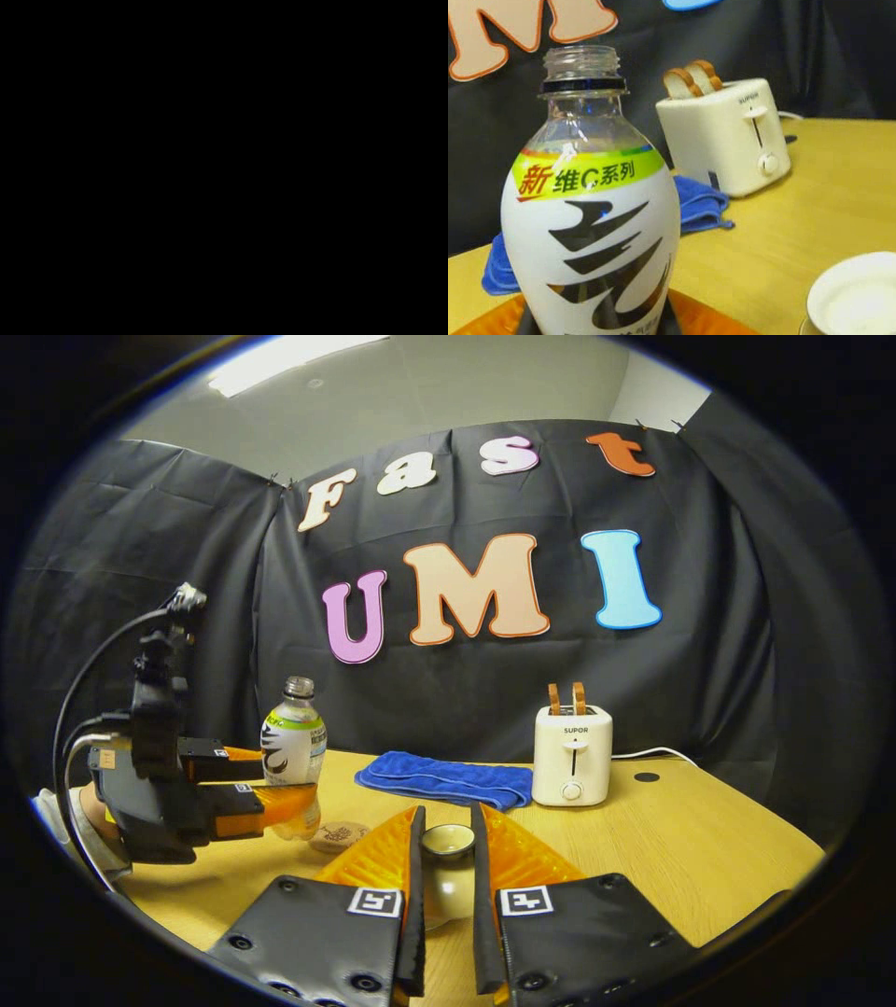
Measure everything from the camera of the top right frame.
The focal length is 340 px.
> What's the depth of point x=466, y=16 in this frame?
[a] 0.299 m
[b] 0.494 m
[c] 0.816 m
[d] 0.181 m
[b]
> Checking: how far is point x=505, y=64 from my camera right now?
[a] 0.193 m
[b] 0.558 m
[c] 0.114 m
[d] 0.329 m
[b]
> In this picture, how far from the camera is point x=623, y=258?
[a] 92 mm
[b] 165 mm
[a]
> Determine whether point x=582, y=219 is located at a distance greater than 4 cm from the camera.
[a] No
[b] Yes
[b]
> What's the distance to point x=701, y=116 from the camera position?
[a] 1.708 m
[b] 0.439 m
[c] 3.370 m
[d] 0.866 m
[b]
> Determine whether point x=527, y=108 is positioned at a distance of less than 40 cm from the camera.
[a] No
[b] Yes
[a]
